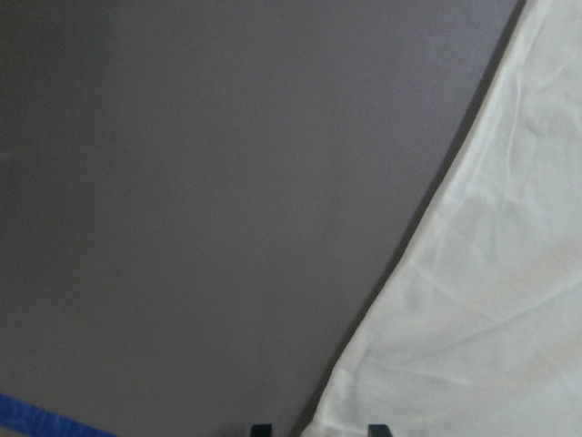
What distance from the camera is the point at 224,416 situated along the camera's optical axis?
0.522 ft

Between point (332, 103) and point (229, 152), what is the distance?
4.5 centimetres

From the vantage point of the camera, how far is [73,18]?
0.147 meters

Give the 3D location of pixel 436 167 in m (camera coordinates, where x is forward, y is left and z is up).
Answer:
(0.175, -0.060, 0.022)

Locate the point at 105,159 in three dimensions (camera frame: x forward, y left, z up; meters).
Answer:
(0.150, 0.066, 0.022)

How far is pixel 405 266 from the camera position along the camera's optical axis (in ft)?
0.566

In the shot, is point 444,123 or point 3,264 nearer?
point 3,264

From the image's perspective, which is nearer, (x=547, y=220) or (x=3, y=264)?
(x=3, y=264)

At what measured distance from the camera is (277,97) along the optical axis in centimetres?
16.2

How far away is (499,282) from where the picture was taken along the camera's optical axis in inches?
7.12

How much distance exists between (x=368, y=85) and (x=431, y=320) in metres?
0.099

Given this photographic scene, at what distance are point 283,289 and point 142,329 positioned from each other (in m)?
0.053

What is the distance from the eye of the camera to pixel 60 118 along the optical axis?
14.7cm

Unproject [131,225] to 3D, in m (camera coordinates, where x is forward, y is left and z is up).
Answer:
(0.152, 0.058, -0.002)

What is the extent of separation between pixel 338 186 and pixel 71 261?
0.102 metres

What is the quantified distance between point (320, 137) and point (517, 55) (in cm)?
9.5

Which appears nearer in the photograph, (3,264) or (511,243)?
(3,264)

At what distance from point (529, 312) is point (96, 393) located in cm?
17.8

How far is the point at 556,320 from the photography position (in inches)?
7.36

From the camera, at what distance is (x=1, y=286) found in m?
0.144

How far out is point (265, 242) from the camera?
0.161 meters
